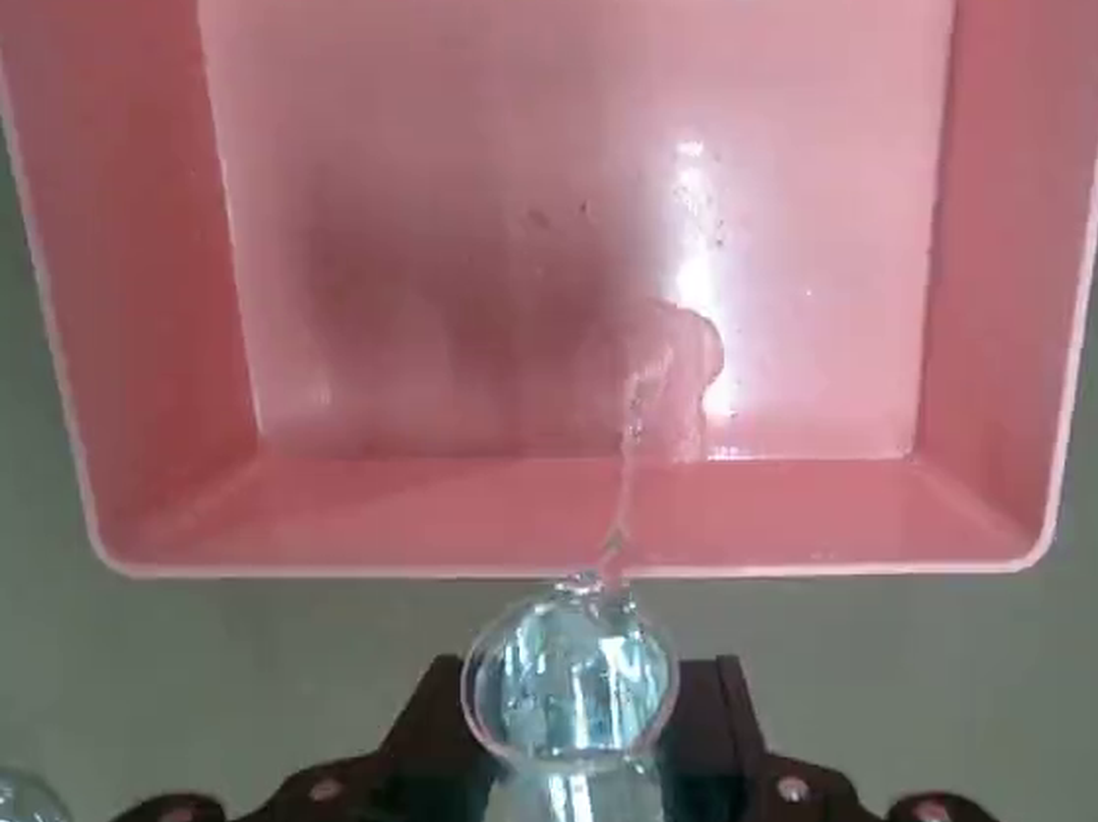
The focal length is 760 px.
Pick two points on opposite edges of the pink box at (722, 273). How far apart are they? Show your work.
Real span: about 31.7 cm
Edge pixels: (38, 273), (1091, 273)
Apparent span = 1091 - 38 = 1053 px
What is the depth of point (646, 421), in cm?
34.4
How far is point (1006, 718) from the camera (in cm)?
39.3
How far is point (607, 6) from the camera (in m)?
0.298
